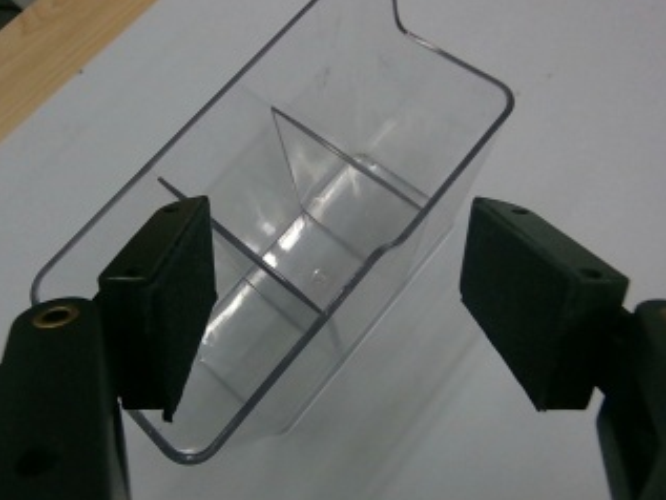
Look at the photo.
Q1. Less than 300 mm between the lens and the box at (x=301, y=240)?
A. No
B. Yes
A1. B

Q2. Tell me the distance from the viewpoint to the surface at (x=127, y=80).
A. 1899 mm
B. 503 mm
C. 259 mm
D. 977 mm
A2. C

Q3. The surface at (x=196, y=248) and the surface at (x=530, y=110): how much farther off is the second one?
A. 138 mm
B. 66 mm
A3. A

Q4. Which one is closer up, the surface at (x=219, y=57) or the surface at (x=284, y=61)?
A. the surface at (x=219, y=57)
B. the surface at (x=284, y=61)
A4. B

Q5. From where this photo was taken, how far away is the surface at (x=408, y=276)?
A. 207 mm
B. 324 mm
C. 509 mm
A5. A

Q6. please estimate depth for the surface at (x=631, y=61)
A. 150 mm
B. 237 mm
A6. B

